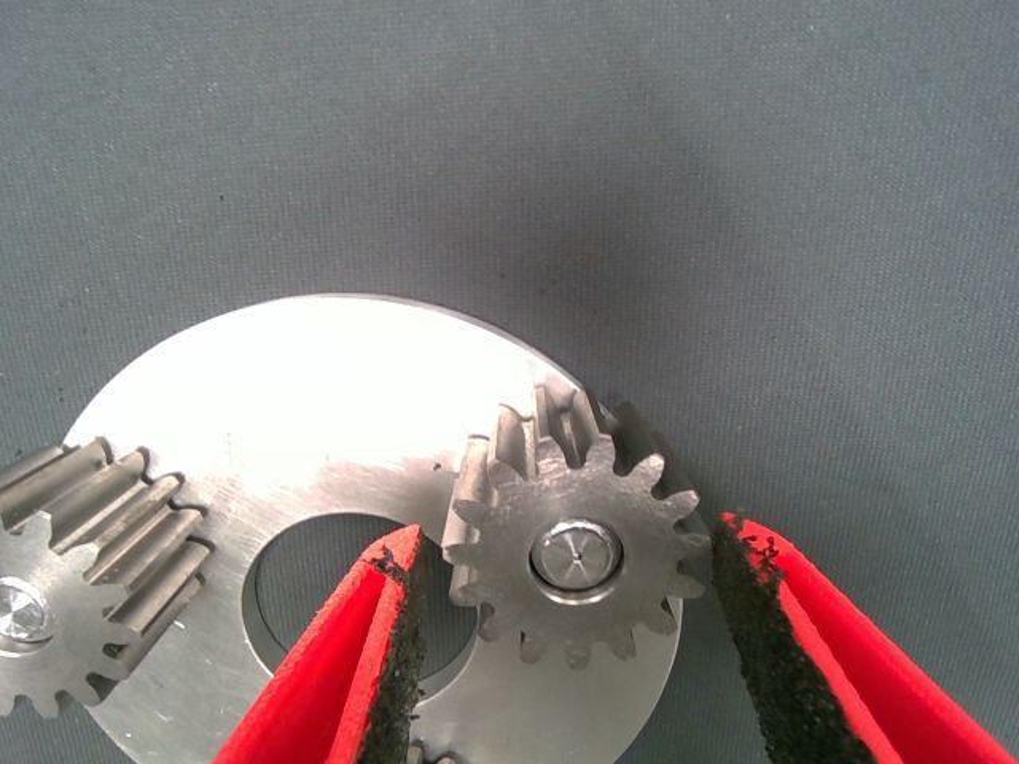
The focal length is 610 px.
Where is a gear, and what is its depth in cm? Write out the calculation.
Position in the image: (101, 561)
Opposite edges: (104, 443), (104, 696)
Apparent size = 696 - 443 = 253 px
Real size ~ 4.4 cm
Distance from the camera = focal length * real size / apparent size = 610 * 4.4 / 253 = 10.6 cm
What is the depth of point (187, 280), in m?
0.114
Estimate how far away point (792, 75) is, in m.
0.103
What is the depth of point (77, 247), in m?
0.113
